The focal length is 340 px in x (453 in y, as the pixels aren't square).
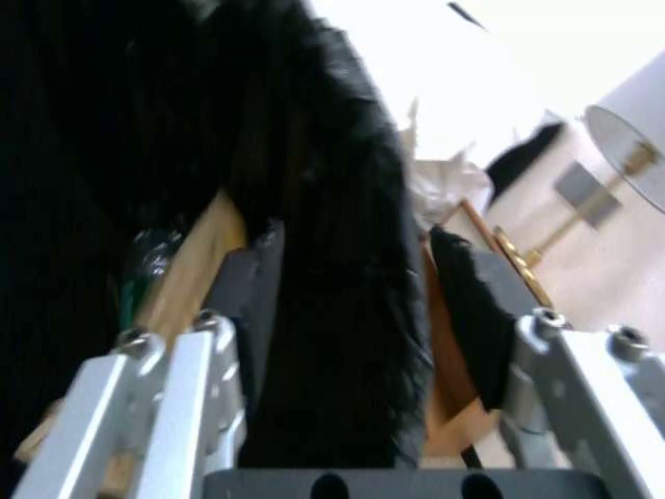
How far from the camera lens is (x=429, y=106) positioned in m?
0.762

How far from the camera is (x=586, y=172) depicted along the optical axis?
1041 millimetres

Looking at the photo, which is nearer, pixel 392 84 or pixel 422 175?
pixel 392 84

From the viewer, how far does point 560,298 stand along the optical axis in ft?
3.361

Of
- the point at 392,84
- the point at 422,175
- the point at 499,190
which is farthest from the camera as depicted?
the point at 499,190

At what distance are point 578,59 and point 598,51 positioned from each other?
0.053m

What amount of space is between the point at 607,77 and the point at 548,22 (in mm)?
225

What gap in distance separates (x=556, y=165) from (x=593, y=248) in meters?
0.237

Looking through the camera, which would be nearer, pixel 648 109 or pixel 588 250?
pixel 648 109

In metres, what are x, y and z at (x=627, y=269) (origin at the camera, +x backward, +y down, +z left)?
(-0.927, 0.036, -0.814)

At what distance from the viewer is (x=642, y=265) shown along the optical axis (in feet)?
2.969

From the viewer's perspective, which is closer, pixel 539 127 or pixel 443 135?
pixel 443 135

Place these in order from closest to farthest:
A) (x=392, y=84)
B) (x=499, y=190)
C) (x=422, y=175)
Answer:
(x=392, y=84) → (x=422, y=175) → (x=499, y=190)

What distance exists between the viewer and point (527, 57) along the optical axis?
3.317 feet

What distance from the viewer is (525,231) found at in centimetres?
113.4

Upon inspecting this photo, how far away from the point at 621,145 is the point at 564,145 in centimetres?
18.0

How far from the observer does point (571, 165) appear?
1075mm

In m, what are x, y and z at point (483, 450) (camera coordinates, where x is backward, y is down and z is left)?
(-1.066, 0.474, -0.475)

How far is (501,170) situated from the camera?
1156mm

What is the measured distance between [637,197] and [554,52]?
0.404m

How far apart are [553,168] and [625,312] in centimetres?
39.3

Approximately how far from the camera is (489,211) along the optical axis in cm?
122.8

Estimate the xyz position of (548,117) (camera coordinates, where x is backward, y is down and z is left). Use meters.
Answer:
(-1.044, -0.314, -0.671)
